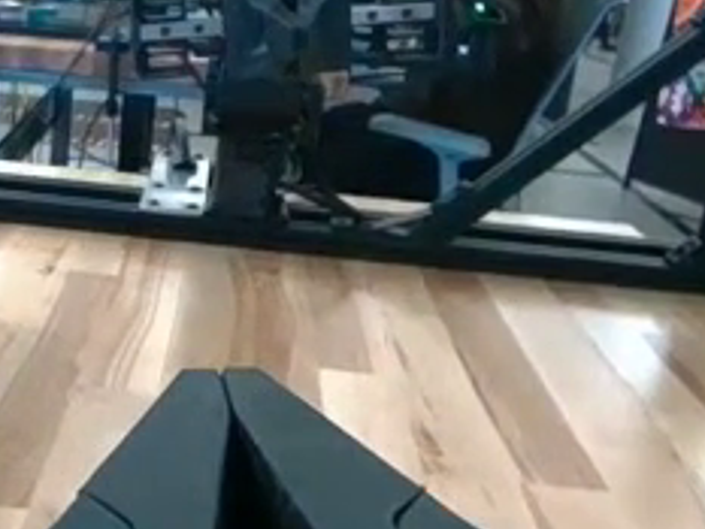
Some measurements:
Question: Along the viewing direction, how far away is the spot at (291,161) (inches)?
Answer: 30.8 inches

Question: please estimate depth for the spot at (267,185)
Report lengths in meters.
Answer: 0.760 meters

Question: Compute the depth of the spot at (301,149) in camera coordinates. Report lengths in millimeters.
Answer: 770 millimeters

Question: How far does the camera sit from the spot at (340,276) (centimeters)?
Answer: 73.3 centimeters

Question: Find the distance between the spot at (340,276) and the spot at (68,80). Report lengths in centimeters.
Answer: 112.7 centimeters

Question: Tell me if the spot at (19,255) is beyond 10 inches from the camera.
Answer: yes

